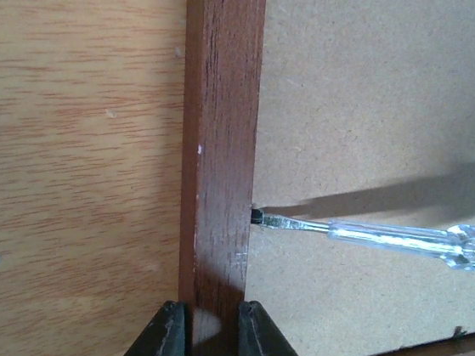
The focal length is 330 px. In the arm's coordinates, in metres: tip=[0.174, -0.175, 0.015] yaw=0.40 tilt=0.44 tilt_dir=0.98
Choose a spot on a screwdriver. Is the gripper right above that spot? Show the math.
Screwdriver: at (394, 237)
Going straight down, the gripper lands at: (211, 319)
Gap right in the picture: about 0.058 m
Gap up in the picture: about 0.020 m
Picture right, in the arm's axes = (cos(yaw), sin(yaw)) = (cos(0.40), sin(0.40)) = (0.921, 0.389)
Picture up, in the arm's axes = (-sin(yaw), cos(yaw)) = (-0.389, 0.921)
Move = gap right * picture right + gap up * picture up = 0.058 * (0.921, 0.389) + 0.020 * (-0.389, 0.921) = (0.046, 0.041) m
Target = tip + move = (0.174, -0.175) + (0.046, 0.041) = (0.220, -0.134) m
Distance to move = sqrt(0.046^2 + 0.041^2) = 0.062 m
Lined up (within 0.02 m)? 0.062 >= 0.02, so no
